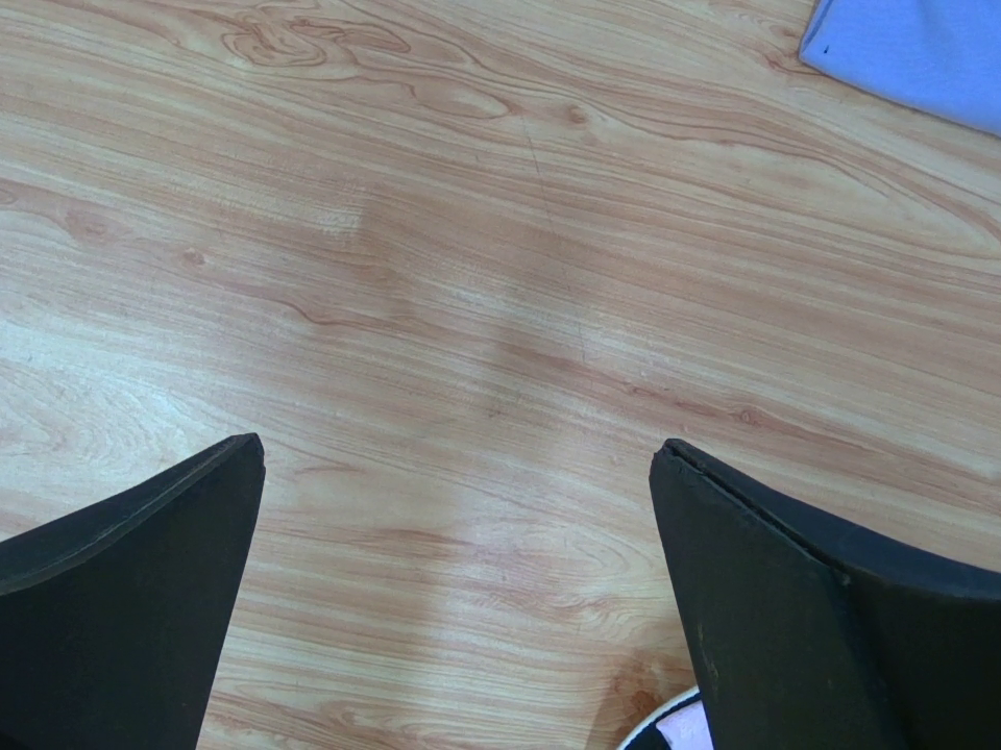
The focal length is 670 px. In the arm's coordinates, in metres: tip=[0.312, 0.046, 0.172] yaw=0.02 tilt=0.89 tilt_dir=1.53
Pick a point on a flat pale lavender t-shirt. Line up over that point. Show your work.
Flat pale lavender t-shirt: pixel (990, 63)
Where the gripper would land: (435, 411)
Error right in the picture ≈ 0.244 m
Error up in the picture ≈ 0.150 m
Picture right, in the arm's axes = (cos(yaw), sin(yaw)) = (cos(0.02), sin(0.02)) = (1.000, 0.020)
Picture up, in the arm's axes = (-sin(yaw), cos(yaw)) = (-0.020, 1.000)
Move = error right × picture right + error up × picture up = 0.244 × (1.000, 0.020) + 0.150 × (-0.020, 1.000) = (0.241, 0.155) m
Target = tip + move = (0.312, 0.046) + (0.241, 0.155) = (0.553, 0.201) m
Distance to move = √(0.241² + 0.155²) = 0.287 m
Lined up already (within 0.02 m)? 0.287 ≥ 0.02, so no
